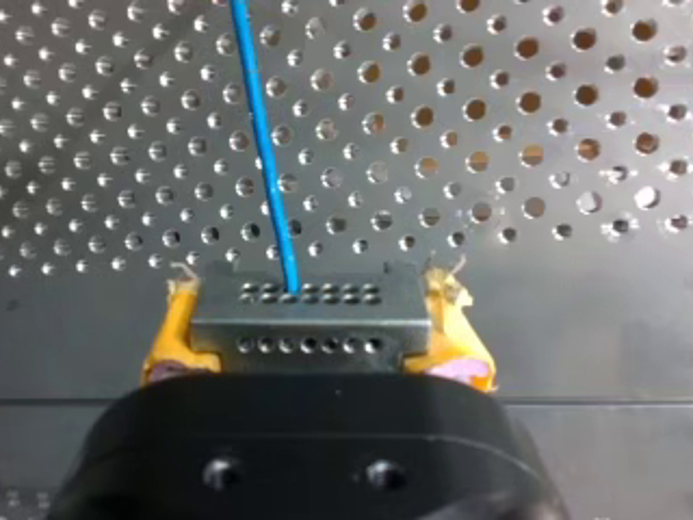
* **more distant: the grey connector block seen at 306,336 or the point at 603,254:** the point at 603,254
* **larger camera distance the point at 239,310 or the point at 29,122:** the point at 29,122
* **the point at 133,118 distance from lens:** 11.5 inches
